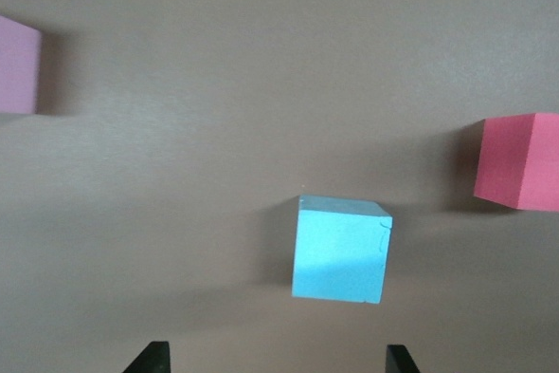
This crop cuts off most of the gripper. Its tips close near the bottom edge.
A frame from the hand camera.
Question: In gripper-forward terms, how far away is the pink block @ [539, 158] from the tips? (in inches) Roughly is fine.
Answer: 3 in.

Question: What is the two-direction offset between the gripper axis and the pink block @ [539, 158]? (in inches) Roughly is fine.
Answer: Right 6 in / up 4 in.

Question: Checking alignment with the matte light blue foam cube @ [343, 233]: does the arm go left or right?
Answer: Right.

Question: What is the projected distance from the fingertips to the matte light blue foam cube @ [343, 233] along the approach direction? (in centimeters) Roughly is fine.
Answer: 7 cm.

